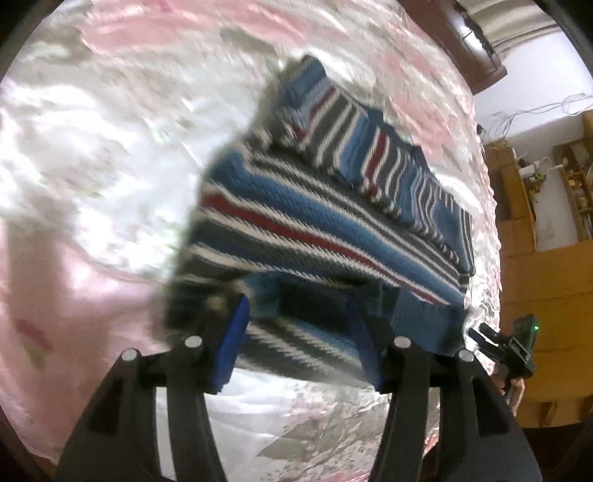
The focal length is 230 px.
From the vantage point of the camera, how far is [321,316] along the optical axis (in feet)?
0.588

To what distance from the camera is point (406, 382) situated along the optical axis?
0.056 meters

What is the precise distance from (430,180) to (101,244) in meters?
0.524

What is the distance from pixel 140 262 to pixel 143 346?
56mm

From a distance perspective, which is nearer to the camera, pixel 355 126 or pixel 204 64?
pixel 204 64

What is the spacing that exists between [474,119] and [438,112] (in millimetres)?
854

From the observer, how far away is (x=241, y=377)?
151 millimetres

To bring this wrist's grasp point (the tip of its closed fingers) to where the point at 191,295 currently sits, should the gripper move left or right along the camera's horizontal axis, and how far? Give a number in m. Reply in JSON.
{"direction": "left", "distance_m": 0.070}

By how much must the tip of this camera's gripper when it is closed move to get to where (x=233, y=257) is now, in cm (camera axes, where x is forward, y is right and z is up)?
(2.7, -4.5, 2.6)

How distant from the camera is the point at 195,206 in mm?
155

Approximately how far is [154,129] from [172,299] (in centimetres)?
13.1

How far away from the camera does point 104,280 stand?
105 mm

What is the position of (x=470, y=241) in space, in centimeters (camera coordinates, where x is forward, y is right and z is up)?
(43.0, 41.2, 0.6)

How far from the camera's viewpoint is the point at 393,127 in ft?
1.244

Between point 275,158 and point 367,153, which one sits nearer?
point 275,158

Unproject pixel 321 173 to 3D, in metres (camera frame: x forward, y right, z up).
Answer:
(0.231, 0.025, 0.074)

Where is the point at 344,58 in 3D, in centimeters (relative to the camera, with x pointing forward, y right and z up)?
(33.5, 9.3, 37.2)

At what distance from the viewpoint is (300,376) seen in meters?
0.159

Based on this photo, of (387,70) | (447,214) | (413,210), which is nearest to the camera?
(413,210)

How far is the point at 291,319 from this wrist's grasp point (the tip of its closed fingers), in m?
0.044

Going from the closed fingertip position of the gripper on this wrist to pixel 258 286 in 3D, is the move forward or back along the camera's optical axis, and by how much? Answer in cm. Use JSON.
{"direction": "forward", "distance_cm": 3.2}

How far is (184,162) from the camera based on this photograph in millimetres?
152

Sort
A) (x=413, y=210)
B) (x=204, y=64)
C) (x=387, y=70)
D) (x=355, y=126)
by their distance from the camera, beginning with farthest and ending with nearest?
(x=387, y=70) > (x=413, y=210) > (x=355, y=126) > (x=204, y=64)

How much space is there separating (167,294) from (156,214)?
0.180ft

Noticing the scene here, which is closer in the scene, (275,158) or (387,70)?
(275,158)

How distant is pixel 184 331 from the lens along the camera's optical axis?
0.128 meters

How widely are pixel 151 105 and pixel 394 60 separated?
0.747 meters
